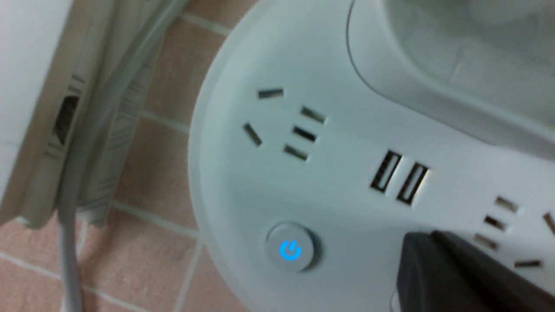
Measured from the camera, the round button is 12 cm away.
